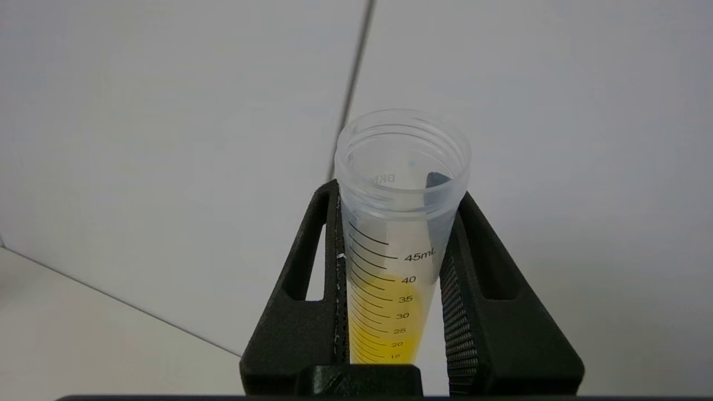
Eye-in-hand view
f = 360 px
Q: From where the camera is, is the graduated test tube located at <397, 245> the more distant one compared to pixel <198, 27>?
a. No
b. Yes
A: a. No
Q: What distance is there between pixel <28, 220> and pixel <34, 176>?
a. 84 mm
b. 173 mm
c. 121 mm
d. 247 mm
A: a. 84 mm
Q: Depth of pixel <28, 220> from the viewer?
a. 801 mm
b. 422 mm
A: b. 422 mm
